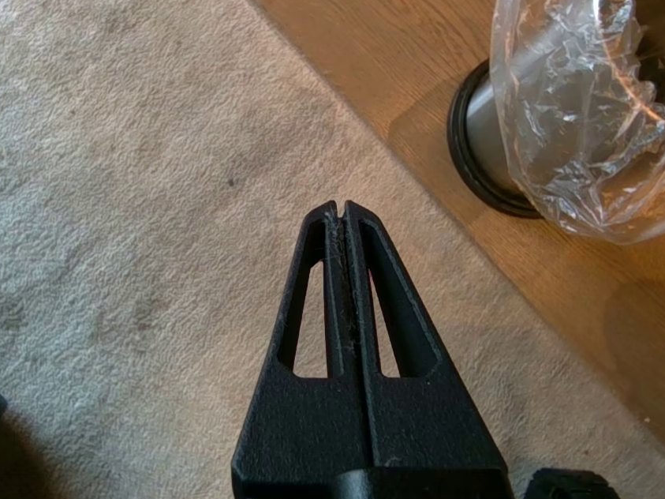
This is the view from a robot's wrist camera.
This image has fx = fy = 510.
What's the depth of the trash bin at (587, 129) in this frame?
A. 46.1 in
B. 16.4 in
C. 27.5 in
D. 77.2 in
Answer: B.
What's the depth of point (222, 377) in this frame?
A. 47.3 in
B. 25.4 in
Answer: B.
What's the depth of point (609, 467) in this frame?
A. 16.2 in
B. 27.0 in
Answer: B.
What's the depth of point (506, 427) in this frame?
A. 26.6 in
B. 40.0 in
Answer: A.
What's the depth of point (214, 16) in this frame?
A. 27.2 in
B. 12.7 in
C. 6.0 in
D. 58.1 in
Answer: A.
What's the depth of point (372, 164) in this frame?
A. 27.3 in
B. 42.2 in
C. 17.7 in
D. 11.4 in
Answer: A.
